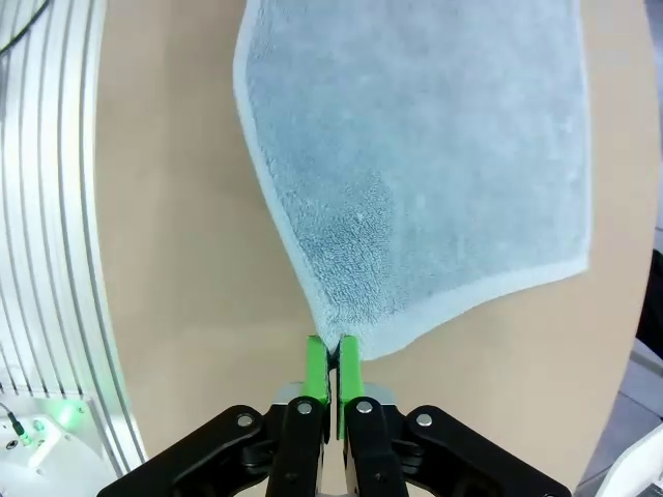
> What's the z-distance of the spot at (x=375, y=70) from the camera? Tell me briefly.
Depth: 22 cm.
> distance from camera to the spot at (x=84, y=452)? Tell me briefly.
Roughly 37 cm.
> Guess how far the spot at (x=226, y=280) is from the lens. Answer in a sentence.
It's 26 cm away.
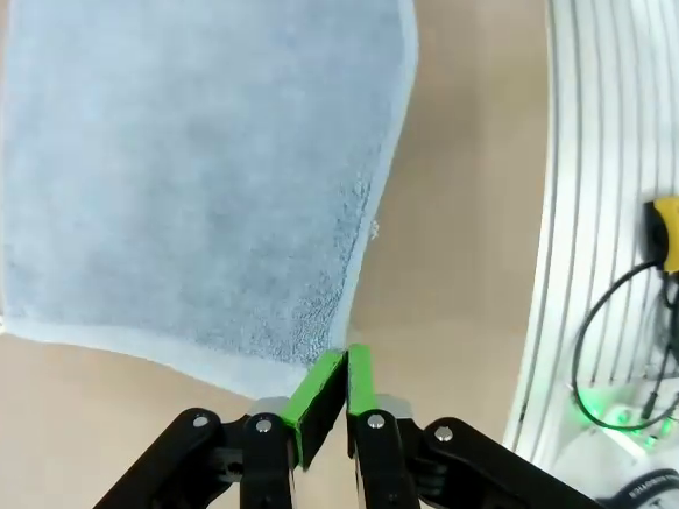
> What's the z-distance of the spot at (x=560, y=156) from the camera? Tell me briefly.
Depth: 39 cm.
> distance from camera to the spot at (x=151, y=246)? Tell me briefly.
Roughly 27 cm.
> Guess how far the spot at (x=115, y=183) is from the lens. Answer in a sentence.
It's 26 cm away.
